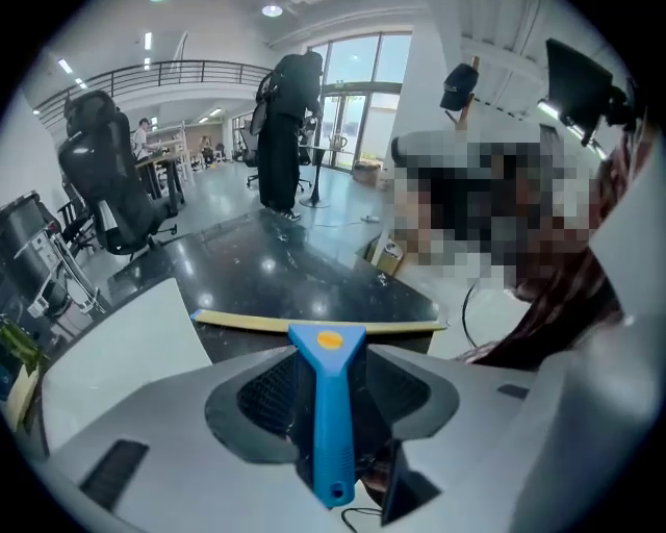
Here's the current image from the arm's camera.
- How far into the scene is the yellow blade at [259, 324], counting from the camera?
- 173 millimeters
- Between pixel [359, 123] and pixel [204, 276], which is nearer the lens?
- pixel [204, 276]
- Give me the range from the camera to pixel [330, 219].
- 1808 millimeters
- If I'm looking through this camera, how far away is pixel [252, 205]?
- 1898 millimeters
